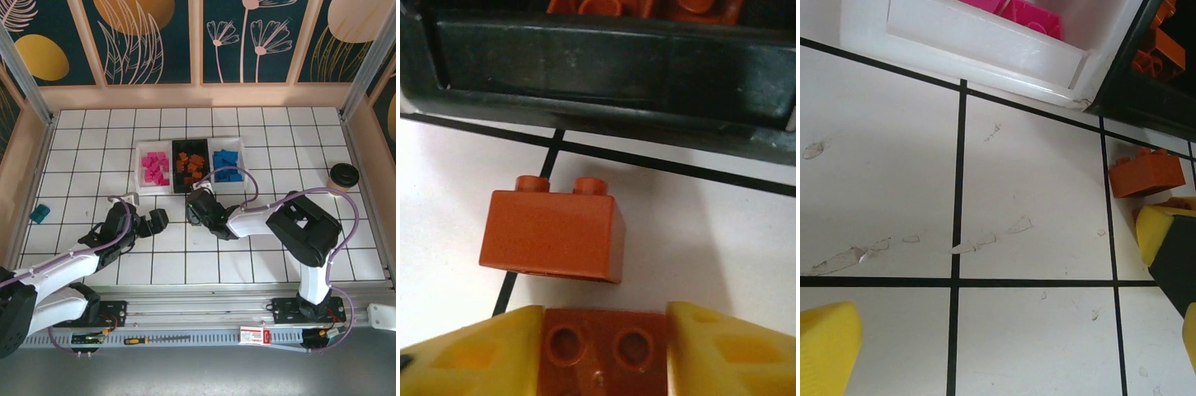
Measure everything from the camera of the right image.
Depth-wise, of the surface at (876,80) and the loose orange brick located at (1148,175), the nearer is the surface at (876,80).
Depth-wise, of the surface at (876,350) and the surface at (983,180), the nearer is the surface at (876,350).
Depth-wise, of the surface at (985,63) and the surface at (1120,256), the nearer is the surface at (985,63).
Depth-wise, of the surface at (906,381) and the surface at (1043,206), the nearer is the surface at (906,381).
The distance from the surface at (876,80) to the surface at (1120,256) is 16.7 cm.
